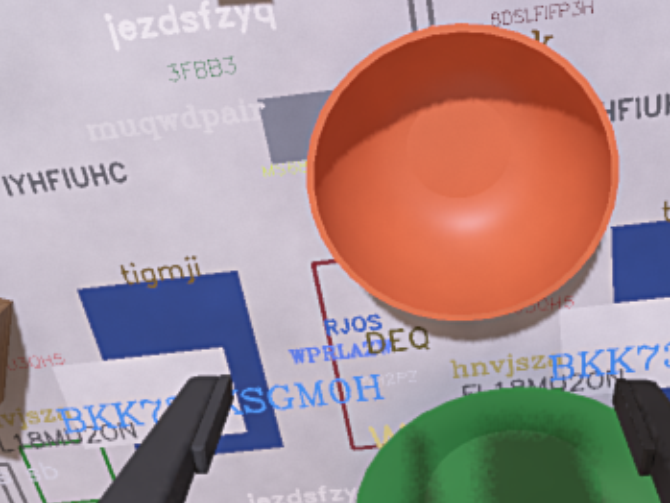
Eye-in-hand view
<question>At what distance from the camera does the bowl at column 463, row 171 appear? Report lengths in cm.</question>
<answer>About 34.8 centimetres.</answer>
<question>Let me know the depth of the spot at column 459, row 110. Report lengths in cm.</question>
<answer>About 33.6 centimetres.</answer>
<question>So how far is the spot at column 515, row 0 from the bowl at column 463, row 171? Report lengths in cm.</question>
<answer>About 8.1 centimetres.</answer>
